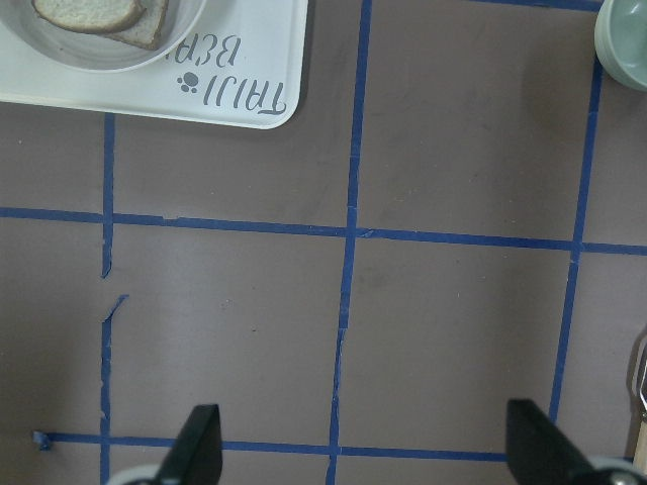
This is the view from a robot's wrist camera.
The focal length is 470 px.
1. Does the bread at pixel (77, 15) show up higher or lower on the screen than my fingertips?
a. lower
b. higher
b
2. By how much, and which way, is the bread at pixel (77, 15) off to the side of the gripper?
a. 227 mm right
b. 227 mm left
b
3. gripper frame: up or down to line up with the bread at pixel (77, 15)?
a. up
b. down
a
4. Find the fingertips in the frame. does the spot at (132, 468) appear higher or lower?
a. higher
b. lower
b
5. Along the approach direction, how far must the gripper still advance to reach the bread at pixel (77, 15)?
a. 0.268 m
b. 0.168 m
a
